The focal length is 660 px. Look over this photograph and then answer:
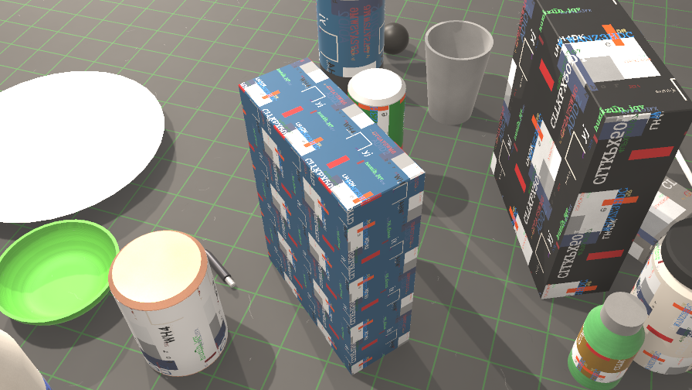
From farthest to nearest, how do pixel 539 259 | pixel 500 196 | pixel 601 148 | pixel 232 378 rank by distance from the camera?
pixel 500 196, pixel 539 259, pixel 232 378, pixel 601 148

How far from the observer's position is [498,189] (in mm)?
688

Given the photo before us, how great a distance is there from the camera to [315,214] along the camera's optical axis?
1.475 ft

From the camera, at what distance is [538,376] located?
0.55 metres

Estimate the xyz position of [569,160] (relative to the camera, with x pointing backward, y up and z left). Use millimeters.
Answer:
(-501, 26, -170)

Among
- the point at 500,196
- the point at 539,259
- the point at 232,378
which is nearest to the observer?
the point at 232,378

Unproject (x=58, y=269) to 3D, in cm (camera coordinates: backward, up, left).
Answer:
(-62.5, -7.1, 27.3)

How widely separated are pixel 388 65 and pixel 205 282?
1.435 feet

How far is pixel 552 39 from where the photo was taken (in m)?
0.51

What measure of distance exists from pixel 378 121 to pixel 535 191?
0.500 feet

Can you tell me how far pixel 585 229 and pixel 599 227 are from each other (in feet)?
0.04

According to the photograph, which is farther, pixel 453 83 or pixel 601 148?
pixel 453 83

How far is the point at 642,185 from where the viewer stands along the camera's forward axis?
0.49 m

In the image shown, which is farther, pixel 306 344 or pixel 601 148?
pixel 306 344

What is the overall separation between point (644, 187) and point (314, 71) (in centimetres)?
26.2

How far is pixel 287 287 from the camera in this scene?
61.1cm

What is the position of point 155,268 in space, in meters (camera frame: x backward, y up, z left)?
(-0.493, -0.055, 0.142)

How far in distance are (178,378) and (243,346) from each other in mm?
60

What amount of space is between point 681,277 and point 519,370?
15.3cm

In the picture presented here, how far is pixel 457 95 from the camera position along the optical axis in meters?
0.72

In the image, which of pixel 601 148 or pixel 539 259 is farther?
pixel 539 259

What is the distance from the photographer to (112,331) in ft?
1.91

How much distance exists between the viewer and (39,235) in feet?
2.06
